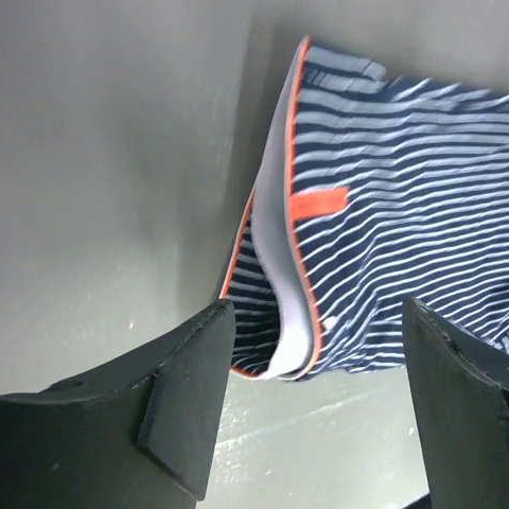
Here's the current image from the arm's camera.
Horizontally speaking, is the dark navy white-striped underwear seen at <404, 186> right of the tool tip?
[A] No
[B] Yes
Answer:
B
How far forward, along the gripper's axis, is the dark navy white-striped underwear seen at <404, 186> from the tips of the jaws?
[A] 56 mm
[B] 86 mm
[C] 203 mm
[D] 132 mm
Answer:
B
